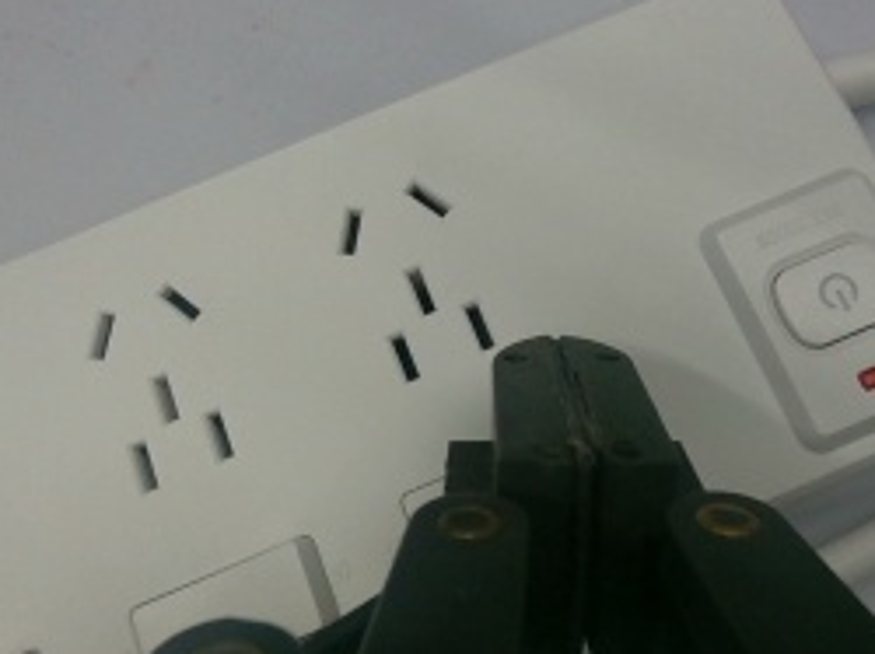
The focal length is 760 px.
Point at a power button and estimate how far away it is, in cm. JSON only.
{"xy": [838, 295], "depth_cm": 11.4}
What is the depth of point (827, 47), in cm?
15.3
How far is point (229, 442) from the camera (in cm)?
12.2
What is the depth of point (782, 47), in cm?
12.7
